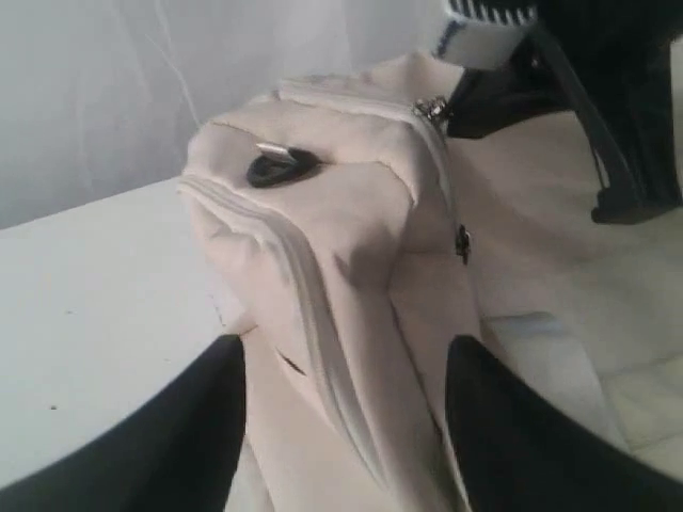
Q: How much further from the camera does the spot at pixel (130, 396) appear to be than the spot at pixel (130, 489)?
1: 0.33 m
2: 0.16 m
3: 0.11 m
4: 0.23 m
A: 1
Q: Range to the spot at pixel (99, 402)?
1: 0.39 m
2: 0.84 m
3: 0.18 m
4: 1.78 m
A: 1
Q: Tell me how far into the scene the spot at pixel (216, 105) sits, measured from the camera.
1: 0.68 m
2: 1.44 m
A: 1
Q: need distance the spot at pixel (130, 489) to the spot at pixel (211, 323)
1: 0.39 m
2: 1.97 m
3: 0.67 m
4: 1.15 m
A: 1
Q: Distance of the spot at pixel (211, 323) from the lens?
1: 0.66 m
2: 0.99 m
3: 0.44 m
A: 3
